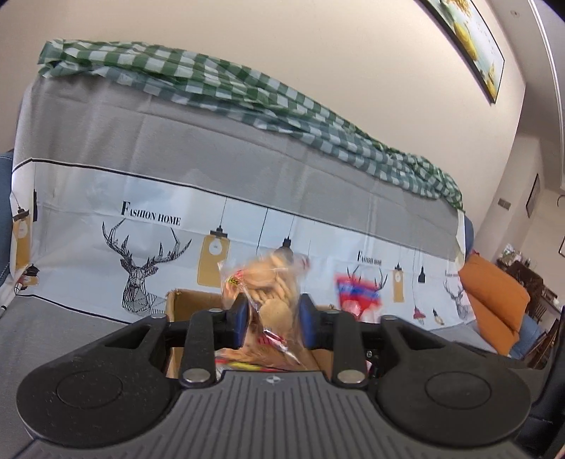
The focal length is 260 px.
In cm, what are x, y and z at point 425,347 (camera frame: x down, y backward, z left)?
(3.7, -7.2, -5.0)

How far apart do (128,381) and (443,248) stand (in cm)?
125.2

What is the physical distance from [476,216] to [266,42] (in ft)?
5.635

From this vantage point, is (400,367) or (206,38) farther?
(206,38)

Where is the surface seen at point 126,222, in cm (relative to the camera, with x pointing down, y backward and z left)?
(-2.6, -45.7, 29.3)

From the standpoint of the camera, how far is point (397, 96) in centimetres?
81.9

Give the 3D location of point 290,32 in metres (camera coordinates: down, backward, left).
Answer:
(-0.596, -0.598, -0.044)

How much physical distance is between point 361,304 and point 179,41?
2.895 feet

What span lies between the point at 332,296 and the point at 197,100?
1.872ft

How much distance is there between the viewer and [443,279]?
0.987 metres

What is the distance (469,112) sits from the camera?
1012 millimetres

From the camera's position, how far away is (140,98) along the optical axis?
16.33 inches

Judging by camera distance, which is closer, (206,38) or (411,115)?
(206,38)

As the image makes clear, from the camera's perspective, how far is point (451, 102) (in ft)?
3.073

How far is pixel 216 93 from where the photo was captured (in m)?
0.459

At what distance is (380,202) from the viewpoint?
0.765 metres

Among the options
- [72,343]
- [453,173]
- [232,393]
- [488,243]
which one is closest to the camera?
[232,393]

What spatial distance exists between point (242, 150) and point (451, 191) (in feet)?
3.095

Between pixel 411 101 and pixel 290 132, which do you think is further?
pixel 411 101

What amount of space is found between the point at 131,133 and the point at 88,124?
97mm

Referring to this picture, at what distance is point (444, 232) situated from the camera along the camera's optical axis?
1.015m

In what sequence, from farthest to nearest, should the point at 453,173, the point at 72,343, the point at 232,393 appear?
the point at 453,173
the point at 72,343
the point at 232,393

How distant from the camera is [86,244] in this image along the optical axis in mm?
411
